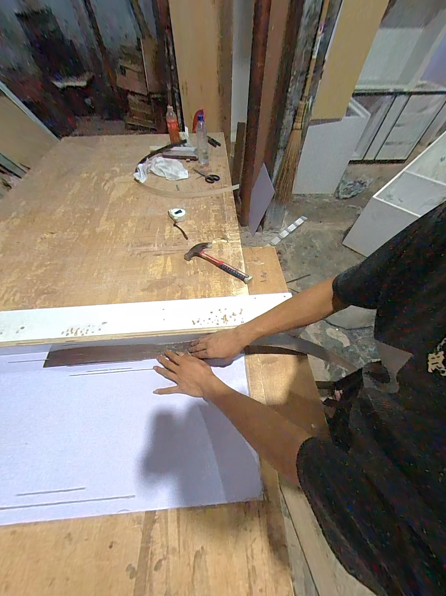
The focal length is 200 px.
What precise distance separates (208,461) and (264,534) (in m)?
0.154

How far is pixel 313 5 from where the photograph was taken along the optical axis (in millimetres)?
1018

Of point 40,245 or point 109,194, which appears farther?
point 109,194

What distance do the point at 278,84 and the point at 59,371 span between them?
1875mm

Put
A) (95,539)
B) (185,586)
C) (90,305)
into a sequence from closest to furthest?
(185,586), (95,539), (90,305)

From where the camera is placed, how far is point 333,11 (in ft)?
3.443

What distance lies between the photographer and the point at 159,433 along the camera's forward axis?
476 millimetres

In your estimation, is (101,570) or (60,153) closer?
(101,570)

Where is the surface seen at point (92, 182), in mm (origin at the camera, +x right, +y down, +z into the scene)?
(-799, -708, 1219)

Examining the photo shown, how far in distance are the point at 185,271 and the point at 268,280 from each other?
31.8cm

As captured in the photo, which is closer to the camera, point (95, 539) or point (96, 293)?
point (95, 539)

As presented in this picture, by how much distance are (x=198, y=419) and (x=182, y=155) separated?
1533 millimetres

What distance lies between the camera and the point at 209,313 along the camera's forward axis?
63.7 cm

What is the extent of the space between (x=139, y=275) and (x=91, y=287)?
0.572 feet

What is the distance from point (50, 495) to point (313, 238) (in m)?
2.412

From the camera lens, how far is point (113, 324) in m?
0.626

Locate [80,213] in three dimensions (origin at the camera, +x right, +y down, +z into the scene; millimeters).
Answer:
(-718, -430, 1009)

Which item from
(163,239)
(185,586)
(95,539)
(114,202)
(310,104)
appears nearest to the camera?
(185,586)

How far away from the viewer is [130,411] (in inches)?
19.92

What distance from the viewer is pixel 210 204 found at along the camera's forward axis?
40.03 inches

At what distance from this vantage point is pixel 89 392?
539 millimetres

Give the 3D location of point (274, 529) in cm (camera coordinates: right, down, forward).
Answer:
(9.9, 44.2, 38.6)

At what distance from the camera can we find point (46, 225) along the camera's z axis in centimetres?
96.8
